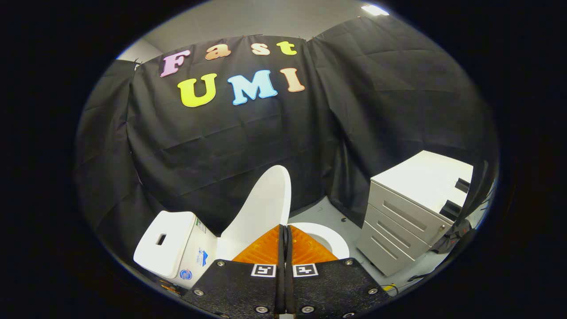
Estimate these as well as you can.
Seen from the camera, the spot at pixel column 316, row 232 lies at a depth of 430 mm.
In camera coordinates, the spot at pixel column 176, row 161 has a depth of 834 mm.
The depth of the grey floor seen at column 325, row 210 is 1113 mm.
